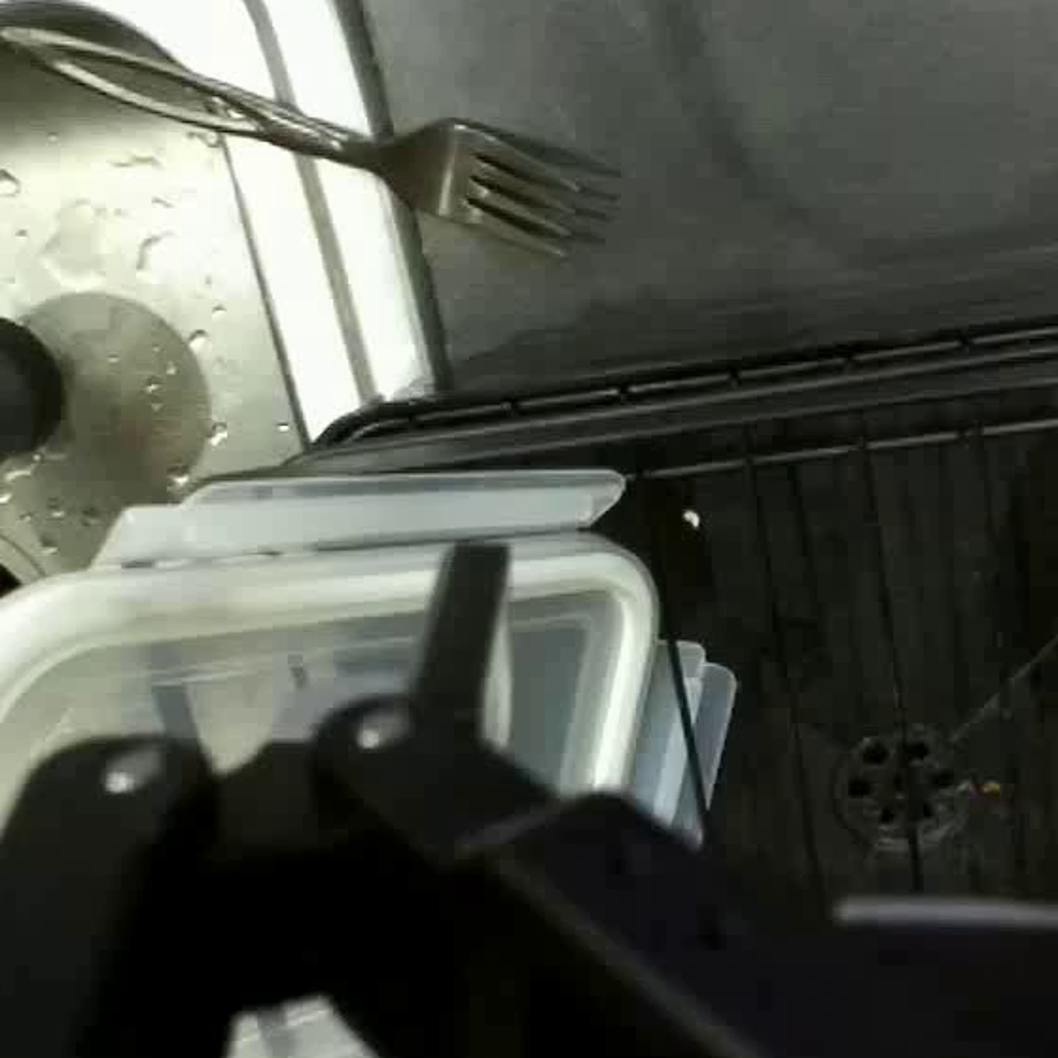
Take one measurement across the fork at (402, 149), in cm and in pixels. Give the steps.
True size ≈ 16.7 cm
Opposite edges: (24, 21), (607, 219)
Size in pixels = √((607 - 24)² + (219 - 21)²) = 616 px
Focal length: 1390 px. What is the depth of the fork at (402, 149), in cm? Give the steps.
Distance from the camera = focal length × true size / size in pixels = 1390 × 16.7 / 616 = 37.7 cm
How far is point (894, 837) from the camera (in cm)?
39.8
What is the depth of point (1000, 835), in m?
0.40
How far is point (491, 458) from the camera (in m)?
0.32
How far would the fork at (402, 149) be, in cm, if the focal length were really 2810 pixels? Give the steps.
Distance from the camera = focal length × true size / size in pixels = 2810 × 16.7 / 616 = 76.2 cm
